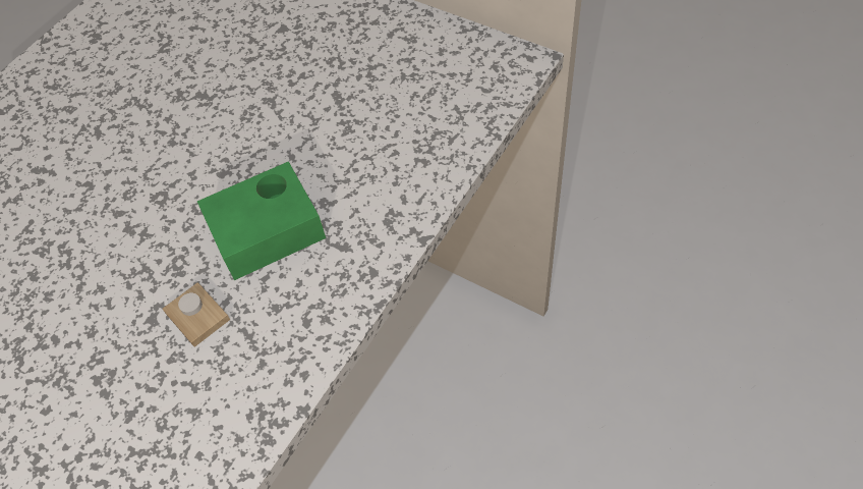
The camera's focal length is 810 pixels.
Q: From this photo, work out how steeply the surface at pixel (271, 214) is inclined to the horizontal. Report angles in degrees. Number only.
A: 0
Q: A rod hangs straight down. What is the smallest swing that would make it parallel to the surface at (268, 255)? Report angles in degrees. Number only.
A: 0
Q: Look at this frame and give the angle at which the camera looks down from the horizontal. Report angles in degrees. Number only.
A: 56
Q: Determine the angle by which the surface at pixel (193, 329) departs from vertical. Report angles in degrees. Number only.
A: 90
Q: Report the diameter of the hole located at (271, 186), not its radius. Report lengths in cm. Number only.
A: 3.8
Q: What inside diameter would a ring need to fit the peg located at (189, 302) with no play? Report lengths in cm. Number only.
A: 2.5
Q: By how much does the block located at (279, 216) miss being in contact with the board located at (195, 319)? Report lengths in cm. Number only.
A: 3.5
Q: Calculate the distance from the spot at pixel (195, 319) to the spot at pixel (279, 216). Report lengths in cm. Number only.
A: 15.3
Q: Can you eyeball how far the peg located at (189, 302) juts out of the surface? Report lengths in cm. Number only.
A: 0.9
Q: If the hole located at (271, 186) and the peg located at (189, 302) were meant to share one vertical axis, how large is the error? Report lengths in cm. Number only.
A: 16.8
